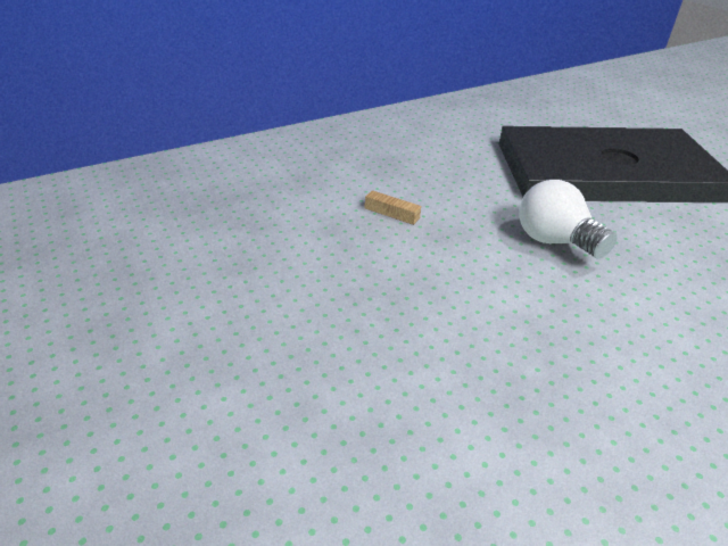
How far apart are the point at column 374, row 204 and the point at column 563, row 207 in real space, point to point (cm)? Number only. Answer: 16.9
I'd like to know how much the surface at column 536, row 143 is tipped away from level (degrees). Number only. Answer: 0
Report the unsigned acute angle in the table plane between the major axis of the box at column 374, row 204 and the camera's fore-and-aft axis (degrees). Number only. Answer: 60
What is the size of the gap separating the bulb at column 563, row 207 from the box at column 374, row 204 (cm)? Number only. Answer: 8.8
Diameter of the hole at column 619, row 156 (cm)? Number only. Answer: 3.8
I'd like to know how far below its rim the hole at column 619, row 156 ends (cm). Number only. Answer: 0.5
